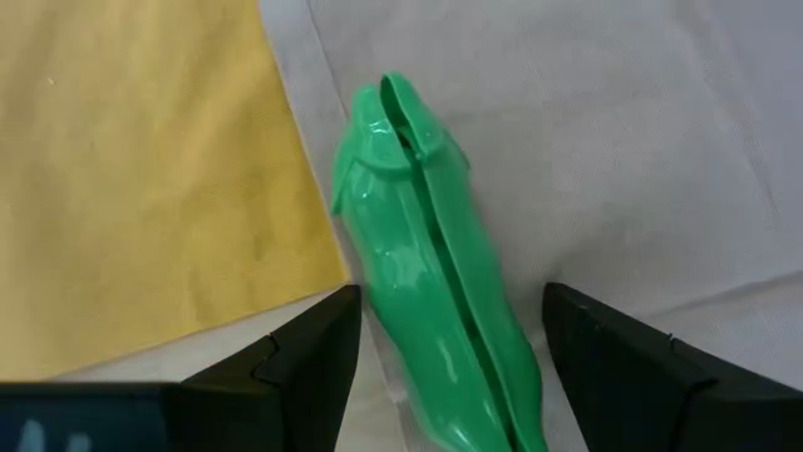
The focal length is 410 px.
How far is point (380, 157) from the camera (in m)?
0.091
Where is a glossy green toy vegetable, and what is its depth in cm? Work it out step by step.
Pixel: (403, 195)
Endpoints: (369, 295), (492, 253)
Span in pixels = √((492 - 369)² + (295 - 253)²) = 130 px
Real span ≈ 3.1 cm
Distance = focal length · real span / span in pixels = 410 · 3.1 / 130 = 9.8 cm
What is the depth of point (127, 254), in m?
0.122
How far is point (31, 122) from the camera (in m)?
0.129
